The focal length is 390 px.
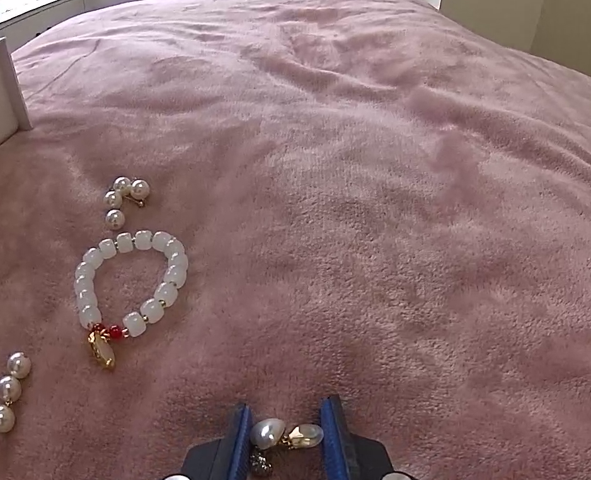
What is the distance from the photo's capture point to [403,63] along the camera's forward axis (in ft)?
1.009

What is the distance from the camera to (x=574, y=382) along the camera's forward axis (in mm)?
108

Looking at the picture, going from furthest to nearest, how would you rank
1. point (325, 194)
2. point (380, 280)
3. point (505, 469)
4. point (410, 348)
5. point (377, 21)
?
point (377, 21), point (325, 194), point (380, 280), point (410, 348), point (505, 469)

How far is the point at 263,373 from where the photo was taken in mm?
131

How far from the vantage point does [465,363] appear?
0.128 meters

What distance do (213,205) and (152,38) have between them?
39.6cm

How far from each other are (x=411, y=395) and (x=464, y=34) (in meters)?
0.410

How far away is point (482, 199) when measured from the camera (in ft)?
0.612

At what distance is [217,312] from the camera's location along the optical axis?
154mm

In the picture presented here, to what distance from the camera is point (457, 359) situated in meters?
0.130

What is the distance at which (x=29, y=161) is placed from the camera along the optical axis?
0.248m

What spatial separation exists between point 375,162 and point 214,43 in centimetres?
32.0

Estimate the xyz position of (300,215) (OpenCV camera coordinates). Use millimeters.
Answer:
(2, -12, 191)

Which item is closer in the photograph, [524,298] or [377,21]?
[524,298]

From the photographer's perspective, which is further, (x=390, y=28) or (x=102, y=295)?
(x=390, y=28)

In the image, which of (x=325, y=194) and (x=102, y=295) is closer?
(x=102, y=295)

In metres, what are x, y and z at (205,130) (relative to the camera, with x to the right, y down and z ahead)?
(-0.062, -0.079, 0.262)

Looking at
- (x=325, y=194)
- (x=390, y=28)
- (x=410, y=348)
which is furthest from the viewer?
(x=390, y=28)

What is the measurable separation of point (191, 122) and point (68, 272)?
0.484 ft

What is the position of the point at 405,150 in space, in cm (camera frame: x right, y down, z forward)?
(6.8, -5.8, 23.4)

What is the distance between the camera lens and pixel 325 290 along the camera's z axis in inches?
6.14

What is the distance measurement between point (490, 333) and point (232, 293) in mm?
107

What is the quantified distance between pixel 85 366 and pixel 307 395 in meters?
0.093
